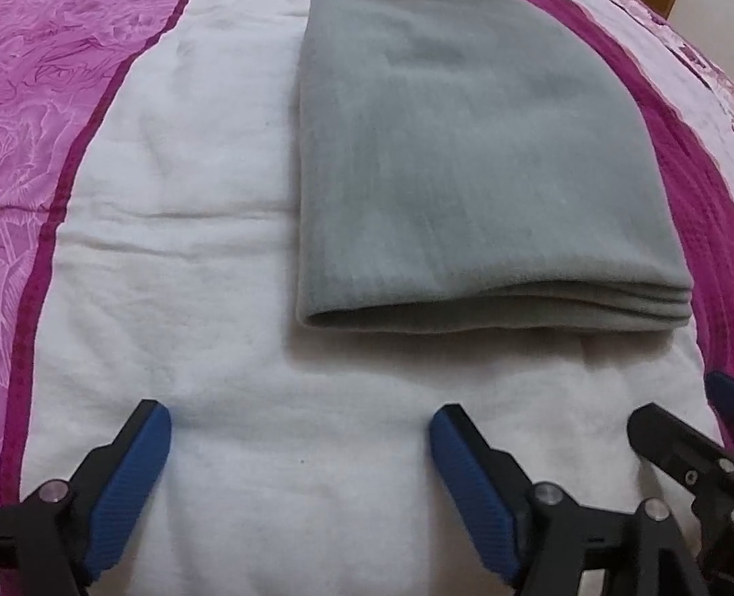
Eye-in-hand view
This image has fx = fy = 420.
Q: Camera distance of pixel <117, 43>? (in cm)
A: Around 19.1 cm.
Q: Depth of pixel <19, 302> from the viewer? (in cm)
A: Around 9.9 cm.
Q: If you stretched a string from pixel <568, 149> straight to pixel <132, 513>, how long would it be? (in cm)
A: Around 17.5 cm.
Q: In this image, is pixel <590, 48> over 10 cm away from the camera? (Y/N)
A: Y.
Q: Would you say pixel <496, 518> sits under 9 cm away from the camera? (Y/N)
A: Y.
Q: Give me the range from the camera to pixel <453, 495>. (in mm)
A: Around 94 mm.
